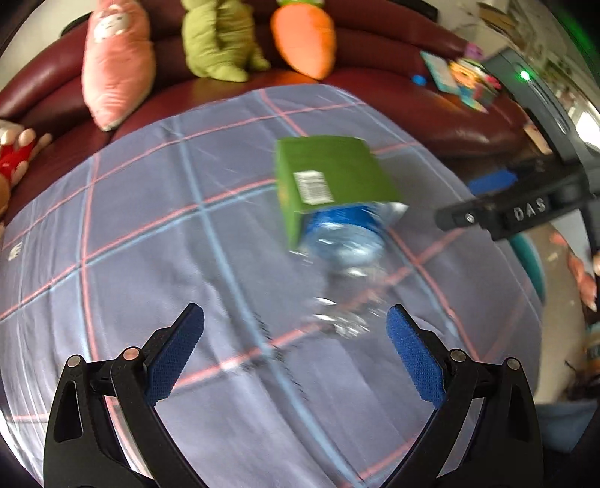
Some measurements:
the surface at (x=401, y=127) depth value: 547 mm
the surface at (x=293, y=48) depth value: 591 mm
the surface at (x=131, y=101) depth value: 455 mm
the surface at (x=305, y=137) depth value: 210 mm
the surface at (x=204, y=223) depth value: 224 mm
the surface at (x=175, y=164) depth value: 270 mm
